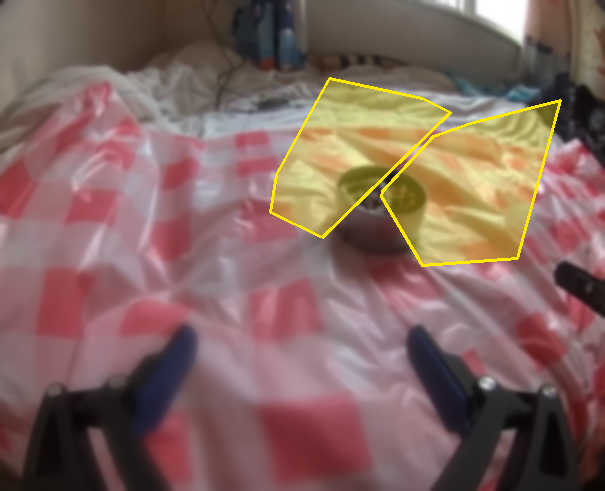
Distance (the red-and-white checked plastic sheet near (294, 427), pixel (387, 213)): 20.4 cm
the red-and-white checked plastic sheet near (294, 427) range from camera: 12.6 cm
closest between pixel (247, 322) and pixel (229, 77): pixel (247, 322)
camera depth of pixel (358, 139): 42.1 cm
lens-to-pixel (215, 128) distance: 51.6 cm
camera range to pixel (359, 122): 49.5 cm
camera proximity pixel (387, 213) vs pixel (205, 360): pixel (205, 360)
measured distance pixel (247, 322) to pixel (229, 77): 81.2 cm
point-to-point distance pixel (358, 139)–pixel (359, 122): 10.7 cm
